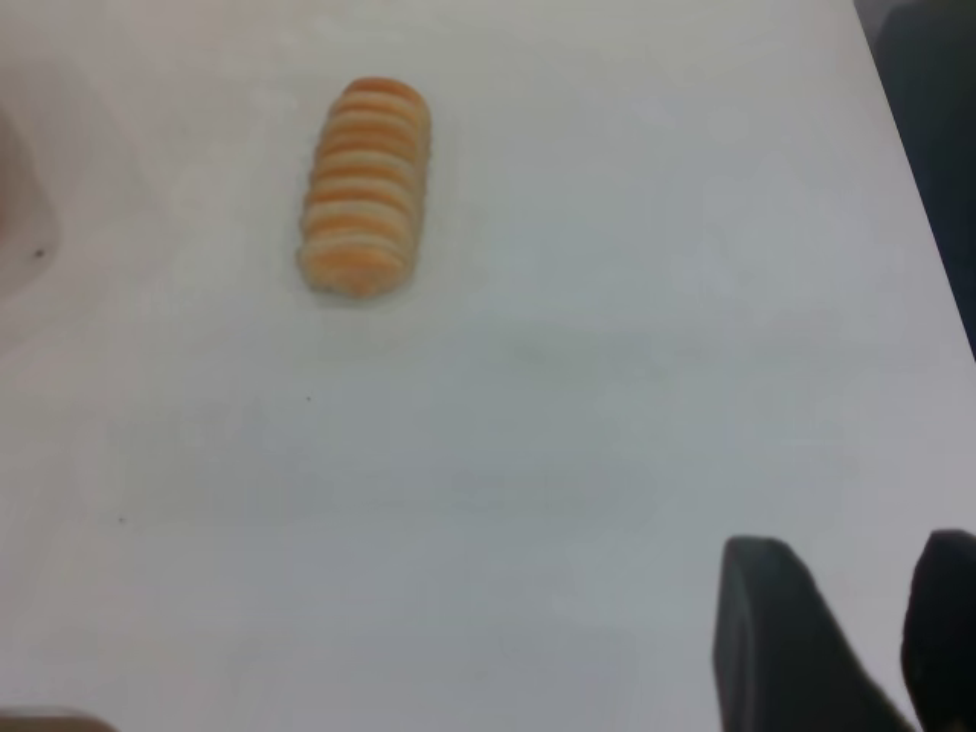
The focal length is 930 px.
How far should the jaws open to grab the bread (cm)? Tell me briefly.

That'd be about 6.4 cm.

